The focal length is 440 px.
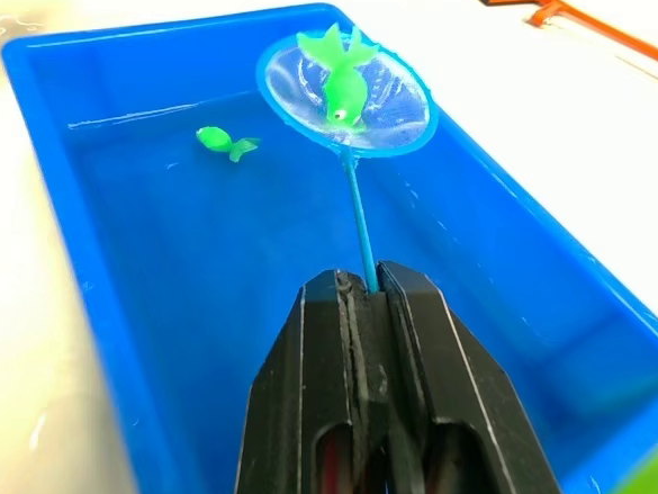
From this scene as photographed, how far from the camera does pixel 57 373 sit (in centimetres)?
18.1

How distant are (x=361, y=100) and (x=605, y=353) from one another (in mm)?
146

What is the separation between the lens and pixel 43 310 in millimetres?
194

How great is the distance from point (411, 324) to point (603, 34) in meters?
0.582

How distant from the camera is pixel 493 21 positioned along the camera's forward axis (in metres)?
0.482

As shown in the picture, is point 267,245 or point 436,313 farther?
point 267,245

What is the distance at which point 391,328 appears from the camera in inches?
2.86

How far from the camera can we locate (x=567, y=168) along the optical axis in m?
0.339

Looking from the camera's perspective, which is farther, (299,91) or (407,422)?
(299,91)

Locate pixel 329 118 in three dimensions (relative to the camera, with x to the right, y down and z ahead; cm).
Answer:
(0.0, -5.1, 17.5)

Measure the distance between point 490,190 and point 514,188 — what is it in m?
0.011

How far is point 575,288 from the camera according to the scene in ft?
0.613

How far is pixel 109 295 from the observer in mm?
140

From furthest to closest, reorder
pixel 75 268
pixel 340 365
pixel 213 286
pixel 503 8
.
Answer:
1. pixel 503 8
2. pixel 213 286
3. pixel 75 268
4. pixel 340 365

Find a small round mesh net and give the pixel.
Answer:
[397, 101]

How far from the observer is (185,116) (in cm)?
26.6

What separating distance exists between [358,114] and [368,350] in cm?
13.0

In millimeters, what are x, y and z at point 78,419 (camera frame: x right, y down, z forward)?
(-97, 67, 171)
